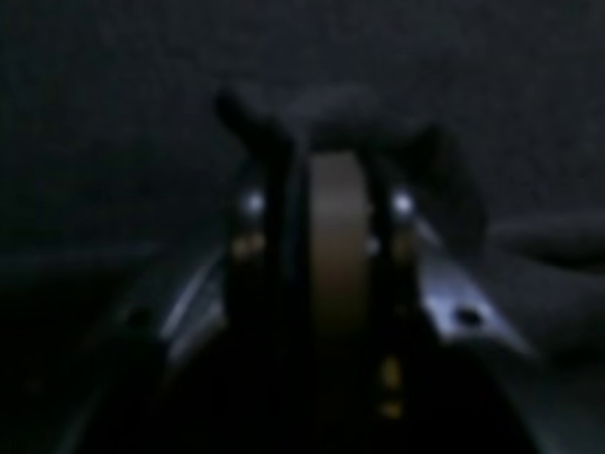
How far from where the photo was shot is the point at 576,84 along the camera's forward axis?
0.753ft

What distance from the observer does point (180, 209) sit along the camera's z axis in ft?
0.61

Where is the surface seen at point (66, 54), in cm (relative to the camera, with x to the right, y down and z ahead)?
(-6.1, -4.5, 19.6)

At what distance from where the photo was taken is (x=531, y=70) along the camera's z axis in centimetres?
22.8

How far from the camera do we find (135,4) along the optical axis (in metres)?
0.21

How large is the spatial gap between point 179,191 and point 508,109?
101 millimetres

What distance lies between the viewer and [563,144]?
22.0cm

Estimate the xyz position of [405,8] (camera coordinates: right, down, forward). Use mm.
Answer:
(31, -66, 226)

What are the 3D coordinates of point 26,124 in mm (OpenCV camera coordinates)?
(-68, -25, 186)

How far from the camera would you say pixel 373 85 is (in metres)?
0.21

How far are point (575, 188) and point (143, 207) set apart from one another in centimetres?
12.2

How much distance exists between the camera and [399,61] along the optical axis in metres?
0.22

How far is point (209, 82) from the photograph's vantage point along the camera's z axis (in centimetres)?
20.1

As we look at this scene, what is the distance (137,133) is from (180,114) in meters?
0.01

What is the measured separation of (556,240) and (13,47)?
15.1cm

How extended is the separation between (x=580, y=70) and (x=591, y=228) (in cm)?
5.5

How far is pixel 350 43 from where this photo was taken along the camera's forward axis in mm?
217
